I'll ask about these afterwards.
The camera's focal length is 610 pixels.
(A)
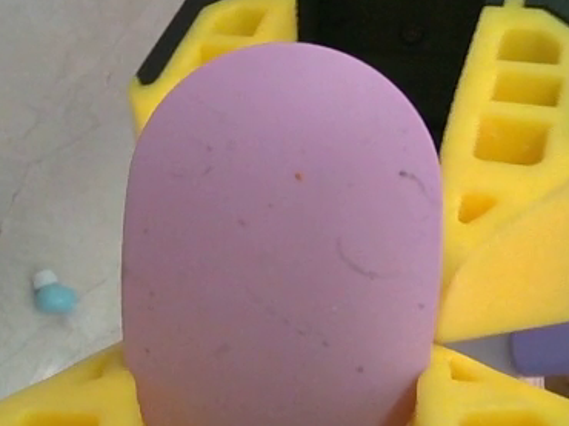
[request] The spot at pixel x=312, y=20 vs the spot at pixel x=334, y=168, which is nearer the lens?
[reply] the spot at pixel x=334, y=168
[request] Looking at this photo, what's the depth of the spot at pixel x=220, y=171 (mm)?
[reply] ~72 millimetres
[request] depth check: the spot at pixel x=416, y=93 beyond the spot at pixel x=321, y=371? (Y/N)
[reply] Y
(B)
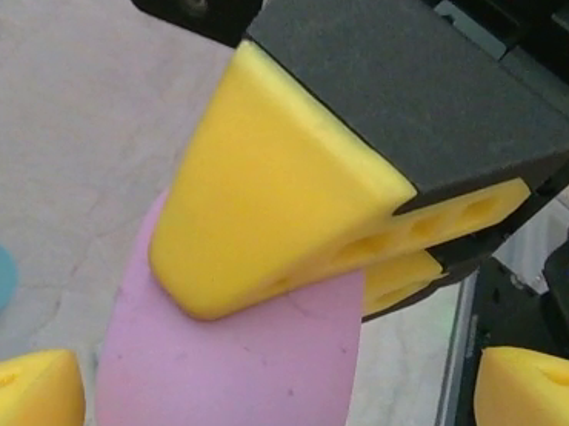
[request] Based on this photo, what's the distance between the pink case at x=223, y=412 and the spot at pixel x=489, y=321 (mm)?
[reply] ~439 millimetres
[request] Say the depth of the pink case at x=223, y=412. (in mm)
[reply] ~92 millimetres
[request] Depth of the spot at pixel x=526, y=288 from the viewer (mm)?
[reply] ~551 millimetres
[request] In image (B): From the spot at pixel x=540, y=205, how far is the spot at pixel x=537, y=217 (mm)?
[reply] ~571 millimetres
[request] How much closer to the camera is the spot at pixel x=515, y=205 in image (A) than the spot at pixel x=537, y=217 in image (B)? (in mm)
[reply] 575 millimetres
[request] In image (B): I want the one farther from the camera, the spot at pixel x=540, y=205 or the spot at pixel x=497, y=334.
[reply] the spot at pixel x=497, y=334
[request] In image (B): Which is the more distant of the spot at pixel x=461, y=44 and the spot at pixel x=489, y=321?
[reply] the spot at pixel x=489, y=321
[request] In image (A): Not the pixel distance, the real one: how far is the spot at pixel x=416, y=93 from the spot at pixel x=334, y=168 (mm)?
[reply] ~88 millimetres
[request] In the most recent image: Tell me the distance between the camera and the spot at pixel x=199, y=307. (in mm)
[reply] ~92 millimetres
